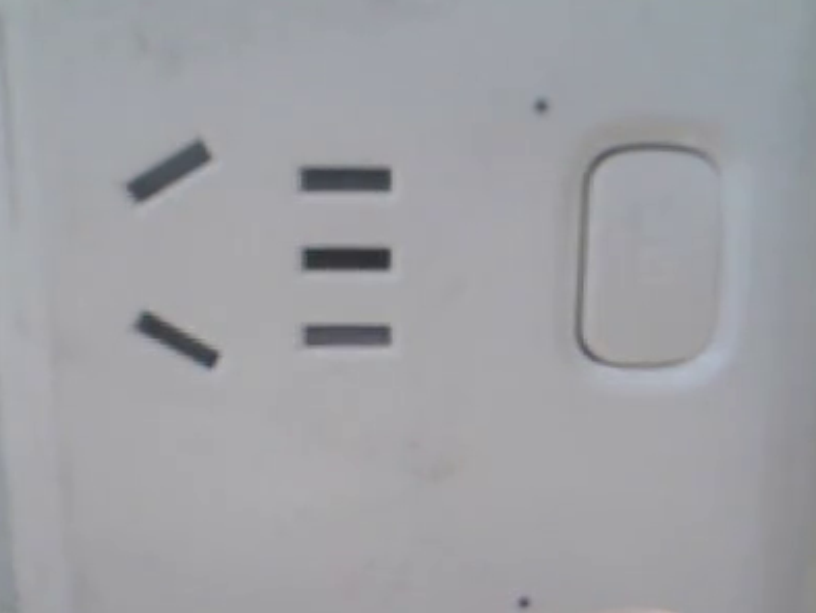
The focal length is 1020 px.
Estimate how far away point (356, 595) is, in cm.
7.4
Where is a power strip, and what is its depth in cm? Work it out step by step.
Position in the image: (414, 508)
Edges: (9, 488), (810, 488)
Span in the image = 810 − 9 = 801 px
Real span ≈ 5.7 cm
Depth = focal length × real span / span in the image = 1020 × 5.7 / 801 = 7.3 cm
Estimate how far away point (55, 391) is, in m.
0.070
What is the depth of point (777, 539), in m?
0.074
